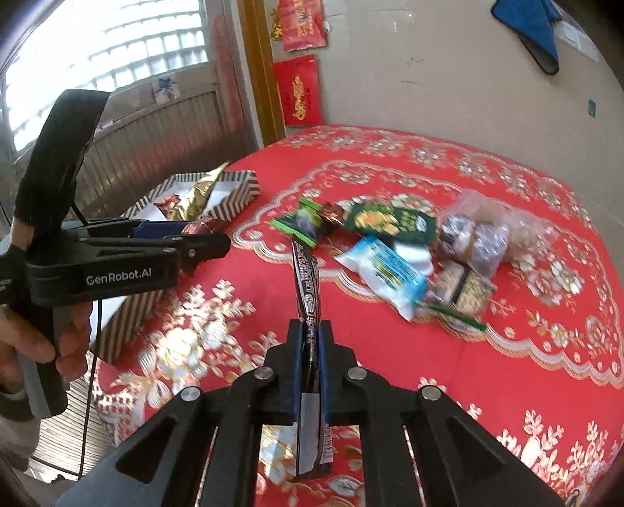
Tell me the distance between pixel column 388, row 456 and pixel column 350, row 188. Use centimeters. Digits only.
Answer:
34.7
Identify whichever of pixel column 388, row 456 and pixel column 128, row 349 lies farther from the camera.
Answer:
pixel column 128, row 349
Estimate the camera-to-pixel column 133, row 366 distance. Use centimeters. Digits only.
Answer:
17.0
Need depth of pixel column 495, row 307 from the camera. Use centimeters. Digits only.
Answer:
17.3
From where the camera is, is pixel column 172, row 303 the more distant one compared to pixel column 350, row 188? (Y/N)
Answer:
N
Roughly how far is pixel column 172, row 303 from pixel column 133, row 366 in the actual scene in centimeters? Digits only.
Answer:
8.2
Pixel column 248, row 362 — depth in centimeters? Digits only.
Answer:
17.3
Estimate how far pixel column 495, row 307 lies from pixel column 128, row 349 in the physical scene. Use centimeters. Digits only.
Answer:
36.4
